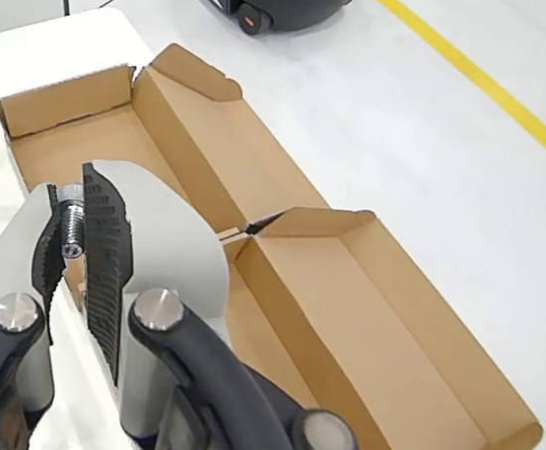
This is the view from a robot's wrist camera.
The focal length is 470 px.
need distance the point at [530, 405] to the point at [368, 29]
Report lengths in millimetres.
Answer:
roughly 1482 mm
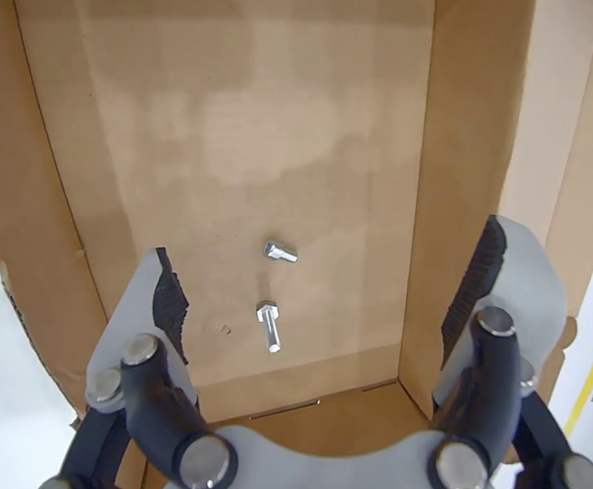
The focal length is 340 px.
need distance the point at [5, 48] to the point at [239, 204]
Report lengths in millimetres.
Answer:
roughly 117 mm
